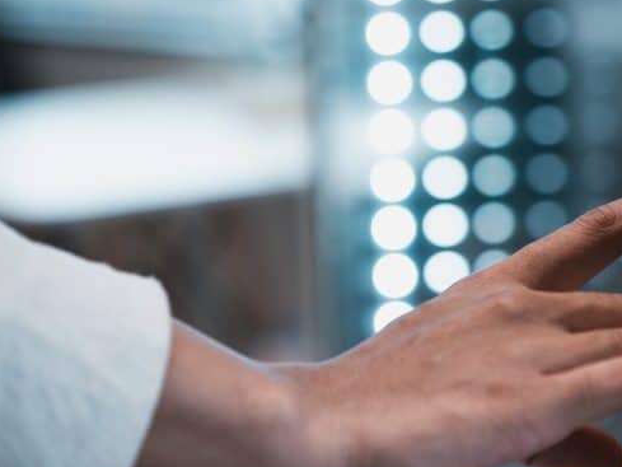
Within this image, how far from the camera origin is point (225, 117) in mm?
3142

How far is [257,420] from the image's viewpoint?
580 mm

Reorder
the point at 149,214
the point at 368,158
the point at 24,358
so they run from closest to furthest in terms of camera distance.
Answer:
the point at 24,358 < the point at 368,158 < the point at 149,214

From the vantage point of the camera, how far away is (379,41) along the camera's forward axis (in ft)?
5.15

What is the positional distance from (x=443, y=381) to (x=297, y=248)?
2681mm

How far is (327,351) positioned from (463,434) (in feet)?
3.54

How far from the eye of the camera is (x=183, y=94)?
11.0 ft

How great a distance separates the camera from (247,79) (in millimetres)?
3430

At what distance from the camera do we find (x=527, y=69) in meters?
1.74

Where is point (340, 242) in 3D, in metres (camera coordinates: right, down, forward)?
(0.03, 0.01, 1.63)

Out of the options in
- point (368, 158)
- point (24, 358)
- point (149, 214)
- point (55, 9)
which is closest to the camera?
point (24, 358)

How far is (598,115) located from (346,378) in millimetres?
1249

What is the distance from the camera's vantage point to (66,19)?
3.99 m

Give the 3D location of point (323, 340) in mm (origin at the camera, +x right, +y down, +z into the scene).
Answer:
(13, 110, 1657)

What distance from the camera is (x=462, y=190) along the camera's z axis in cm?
169

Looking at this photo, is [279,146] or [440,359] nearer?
[440,359]

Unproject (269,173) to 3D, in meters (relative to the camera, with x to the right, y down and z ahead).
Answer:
(-0.07, -0.10, 2.76)

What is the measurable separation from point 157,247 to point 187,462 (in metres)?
2.08

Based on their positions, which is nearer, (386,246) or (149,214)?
(386,246)

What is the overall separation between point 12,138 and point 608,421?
1.38 meters

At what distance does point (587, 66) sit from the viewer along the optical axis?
1777 mm

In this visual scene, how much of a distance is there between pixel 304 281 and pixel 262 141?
1245 mm

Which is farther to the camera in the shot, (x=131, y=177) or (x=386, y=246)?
(x=131, y=177)
